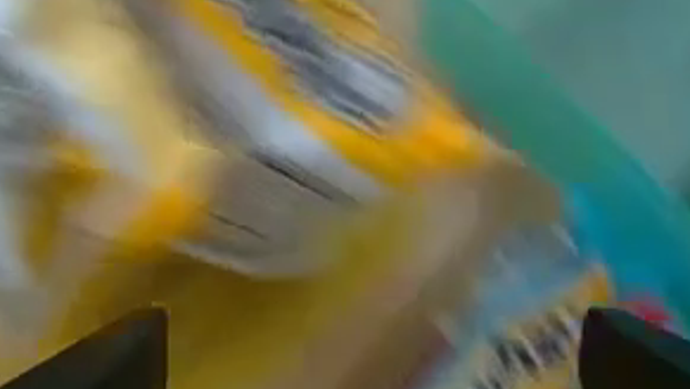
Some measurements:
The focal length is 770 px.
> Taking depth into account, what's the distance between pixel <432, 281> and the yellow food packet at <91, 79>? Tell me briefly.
Roughly 14.6 cm in a straight line.
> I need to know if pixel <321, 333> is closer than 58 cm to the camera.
yes
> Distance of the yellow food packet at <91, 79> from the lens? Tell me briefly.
12.6 cm or so.
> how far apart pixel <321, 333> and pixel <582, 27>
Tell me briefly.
I get 13.1 cm.
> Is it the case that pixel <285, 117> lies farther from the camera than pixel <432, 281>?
no
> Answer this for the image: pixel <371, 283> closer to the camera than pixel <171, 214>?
no
